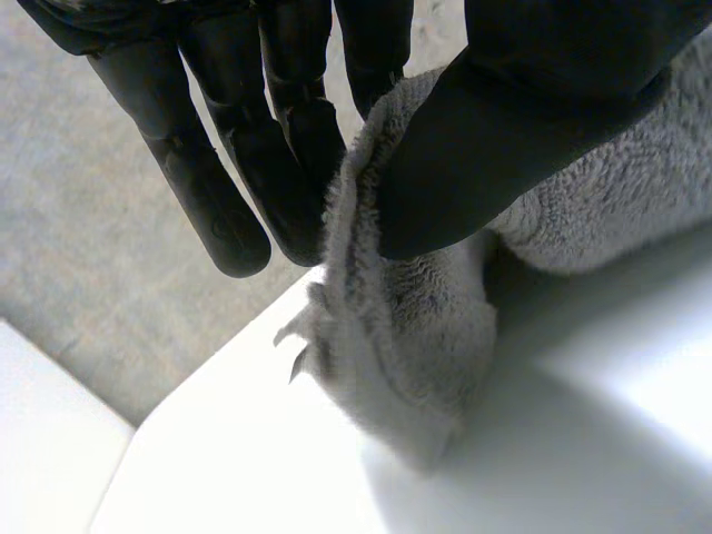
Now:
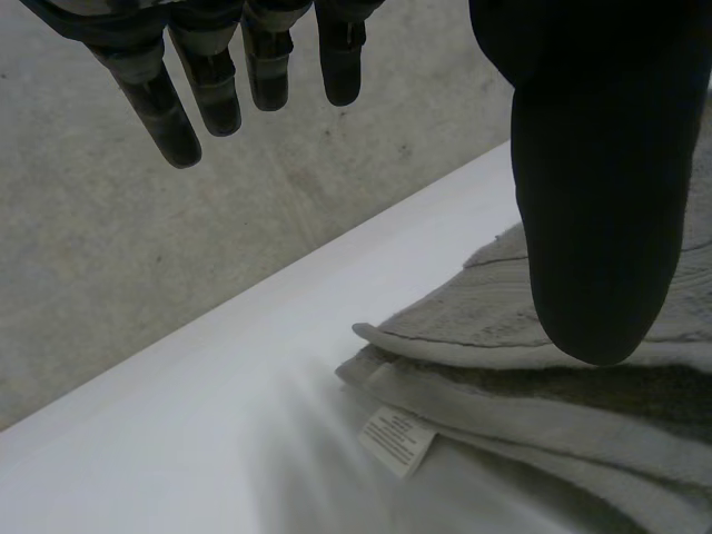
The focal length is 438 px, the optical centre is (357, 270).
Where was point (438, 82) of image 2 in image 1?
out of view
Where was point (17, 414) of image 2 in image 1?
[162, 391]
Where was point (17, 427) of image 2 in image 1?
[166, 402]
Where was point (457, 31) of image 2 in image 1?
out of view
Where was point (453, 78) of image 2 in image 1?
out of view
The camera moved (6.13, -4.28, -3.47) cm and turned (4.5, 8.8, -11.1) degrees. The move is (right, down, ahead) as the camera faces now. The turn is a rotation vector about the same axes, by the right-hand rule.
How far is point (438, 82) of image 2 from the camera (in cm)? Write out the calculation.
Same point in image 1: out of view, so can't triangulate
Depth by eye ≈ 72.6 cm
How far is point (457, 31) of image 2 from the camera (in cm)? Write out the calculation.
Same point in image 1: out of view, so can't triangulate
Depth by eye ≈ 72.4 cm
